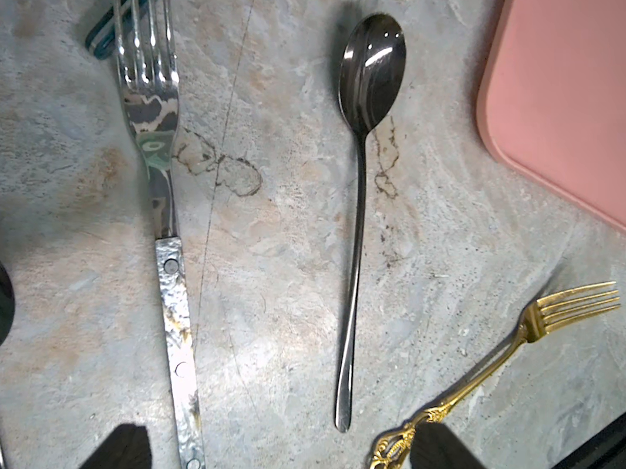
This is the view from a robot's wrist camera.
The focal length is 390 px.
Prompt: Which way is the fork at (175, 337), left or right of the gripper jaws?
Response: left

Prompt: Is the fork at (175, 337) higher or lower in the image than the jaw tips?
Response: higher

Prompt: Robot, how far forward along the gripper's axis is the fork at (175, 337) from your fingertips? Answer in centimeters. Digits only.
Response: 7.5

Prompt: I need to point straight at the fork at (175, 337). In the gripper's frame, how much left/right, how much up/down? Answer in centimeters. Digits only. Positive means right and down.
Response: (-4.9, 4.0)

